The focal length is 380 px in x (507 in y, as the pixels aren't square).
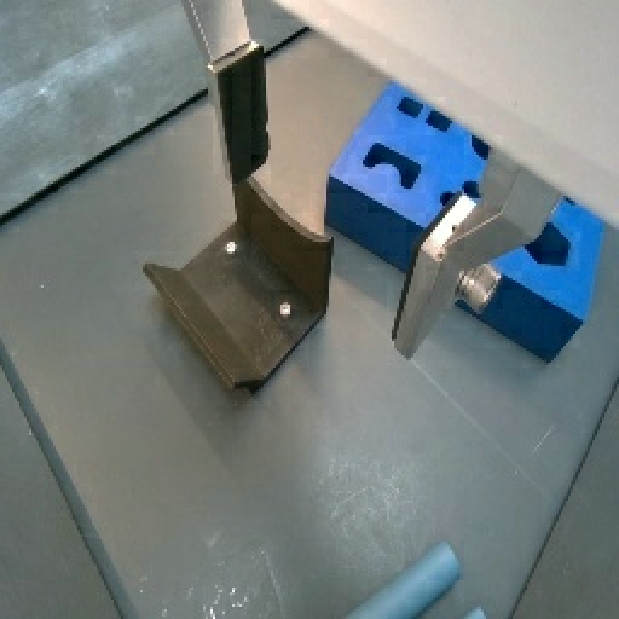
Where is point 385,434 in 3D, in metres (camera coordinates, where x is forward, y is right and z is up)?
(0.296, 0.065, -0.073)

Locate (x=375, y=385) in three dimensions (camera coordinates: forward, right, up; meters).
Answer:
(0.313, 0.061, -0.048)

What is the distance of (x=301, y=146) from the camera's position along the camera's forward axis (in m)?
0.446

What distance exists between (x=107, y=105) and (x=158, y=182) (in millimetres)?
95

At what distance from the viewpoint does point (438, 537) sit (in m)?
0.263

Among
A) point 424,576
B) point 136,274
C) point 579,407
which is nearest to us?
point 424,576

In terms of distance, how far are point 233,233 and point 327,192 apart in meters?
0.098

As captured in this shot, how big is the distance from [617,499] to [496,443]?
0.074m

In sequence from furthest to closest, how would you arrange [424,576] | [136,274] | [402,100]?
[402,100]
[136,274]
[424,576]

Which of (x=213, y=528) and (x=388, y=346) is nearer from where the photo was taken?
(x=213, y=528)

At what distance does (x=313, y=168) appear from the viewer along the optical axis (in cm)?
43.0

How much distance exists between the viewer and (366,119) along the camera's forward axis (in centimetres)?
38.8

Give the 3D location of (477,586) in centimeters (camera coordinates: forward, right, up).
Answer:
(25.0, 11.7, -13.9)

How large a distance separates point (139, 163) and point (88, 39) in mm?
114

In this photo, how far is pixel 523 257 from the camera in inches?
12.19

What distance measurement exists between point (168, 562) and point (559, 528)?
0.269 metres

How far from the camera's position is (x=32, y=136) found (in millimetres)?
395

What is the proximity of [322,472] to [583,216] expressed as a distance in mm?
286

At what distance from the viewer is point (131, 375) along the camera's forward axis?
0.315m

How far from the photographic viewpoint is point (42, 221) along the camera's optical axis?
39.0cm

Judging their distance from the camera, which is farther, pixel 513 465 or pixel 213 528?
pixel 513 465

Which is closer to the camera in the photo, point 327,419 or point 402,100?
point 327,419

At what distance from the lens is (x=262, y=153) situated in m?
0.165
